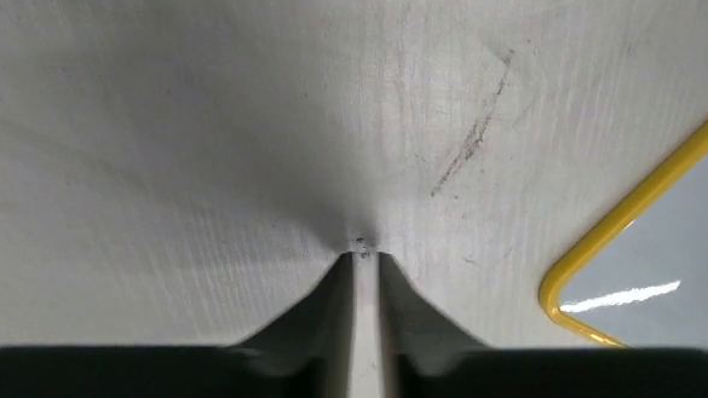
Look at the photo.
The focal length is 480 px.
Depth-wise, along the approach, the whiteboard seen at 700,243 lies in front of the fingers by 2.6 cm.
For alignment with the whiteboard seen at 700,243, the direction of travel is right.
